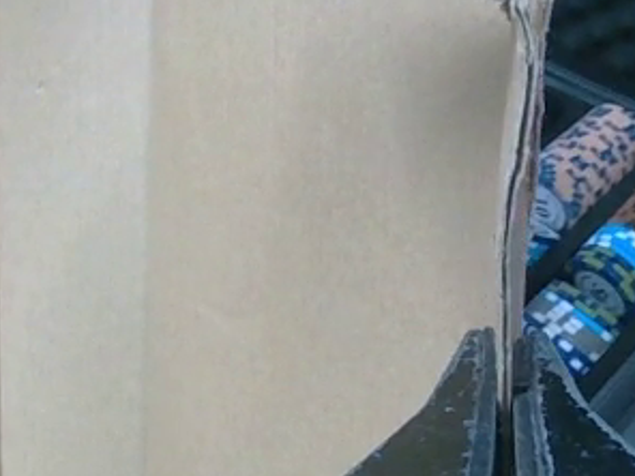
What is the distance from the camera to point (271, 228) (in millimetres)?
243

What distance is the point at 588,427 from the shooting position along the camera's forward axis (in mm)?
97

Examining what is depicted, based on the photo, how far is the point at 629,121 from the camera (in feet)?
1.450

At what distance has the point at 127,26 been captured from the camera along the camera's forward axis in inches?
10.89

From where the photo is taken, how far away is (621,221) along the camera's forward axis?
0.395m

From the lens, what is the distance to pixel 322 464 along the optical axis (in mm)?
234
